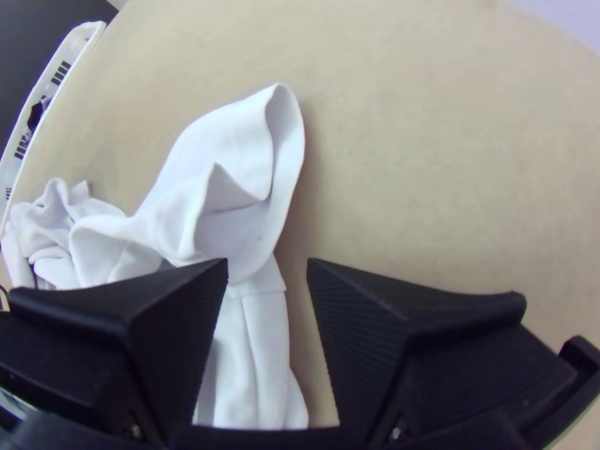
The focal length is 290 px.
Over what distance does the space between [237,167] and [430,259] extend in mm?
121

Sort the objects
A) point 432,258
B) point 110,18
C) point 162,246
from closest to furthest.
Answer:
point 162,246 → point 432,258 → point 110,18

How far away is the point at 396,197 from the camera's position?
0.523ft

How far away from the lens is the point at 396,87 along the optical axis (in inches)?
6.66

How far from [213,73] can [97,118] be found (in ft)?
0.628

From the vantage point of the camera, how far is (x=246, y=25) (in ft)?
0.736

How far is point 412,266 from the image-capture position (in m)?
0.150

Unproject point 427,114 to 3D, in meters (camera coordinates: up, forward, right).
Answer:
(0.067, 0.160, 0.083)

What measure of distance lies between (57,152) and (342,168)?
1.391 feet

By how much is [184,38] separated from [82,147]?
0.633ft

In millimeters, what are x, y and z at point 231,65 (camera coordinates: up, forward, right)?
(140, 219, -59)

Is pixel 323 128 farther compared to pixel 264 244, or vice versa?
pixel 323 128

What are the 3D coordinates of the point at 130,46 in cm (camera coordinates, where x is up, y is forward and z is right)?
(25.3, 29.8, -24.0)

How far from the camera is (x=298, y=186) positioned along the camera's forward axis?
7.07 inches

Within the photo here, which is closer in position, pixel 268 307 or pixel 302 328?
pixel 268 307

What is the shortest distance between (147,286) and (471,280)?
15.4 cm

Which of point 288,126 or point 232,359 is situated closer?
point 232,359

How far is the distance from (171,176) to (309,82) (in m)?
0.118

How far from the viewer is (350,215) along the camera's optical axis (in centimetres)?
16.6

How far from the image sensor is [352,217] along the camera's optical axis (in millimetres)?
166

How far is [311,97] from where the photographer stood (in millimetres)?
188

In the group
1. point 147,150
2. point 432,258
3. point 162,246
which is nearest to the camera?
point 162,246

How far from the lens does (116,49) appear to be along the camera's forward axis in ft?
1.029
